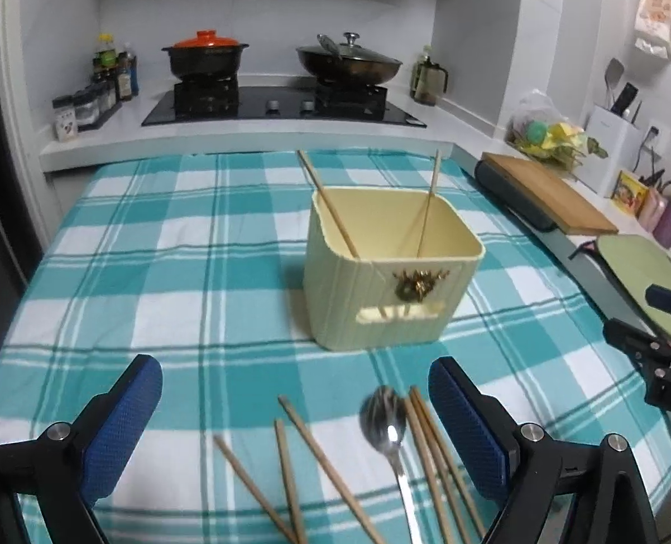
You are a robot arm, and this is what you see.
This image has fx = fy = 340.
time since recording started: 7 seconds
For my depth test, please say which of point (x=376, y=178) and the bin located at (x=394, y=274) is the farther object.
Answer:
point (x=376, y=178)
Depth of the spoon located at (x=394, y=458) from the viewer (cm)? Round it. Number only.
Answer:
27
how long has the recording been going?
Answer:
it's been going for 7 seconds.
how far apart the cloth located at (x=162, y=252) and the spoon located at (x=394, y=458)
I need it in cm. Round it. Number only.
Answer:
38
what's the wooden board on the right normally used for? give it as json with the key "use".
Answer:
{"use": "chopping food on"}
Now find how far the bin located at (x=394, y=274) is from point (x=255, y=485). I need it in cm. Round it. Number only.
Answer:
21
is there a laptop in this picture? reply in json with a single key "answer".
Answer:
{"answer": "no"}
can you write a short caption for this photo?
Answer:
a robot's blue-padded grippers reach over a checked tablecloth in a kitchen.
